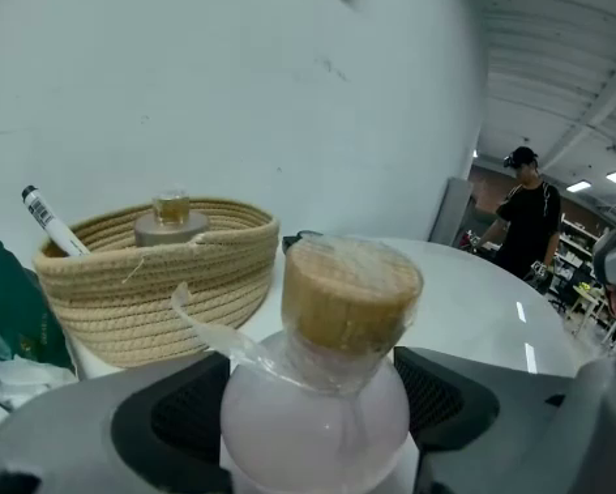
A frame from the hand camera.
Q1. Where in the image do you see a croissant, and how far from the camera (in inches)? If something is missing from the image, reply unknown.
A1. unknown

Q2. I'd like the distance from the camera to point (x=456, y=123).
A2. About 28.9 in.

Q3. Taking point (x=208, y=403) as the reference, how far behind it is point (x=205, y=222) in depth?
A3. 3.8 in, approximately.

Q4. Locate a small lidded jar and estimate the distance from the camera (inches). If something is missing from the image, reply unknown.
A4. (x=172, y=221), 5.7 in

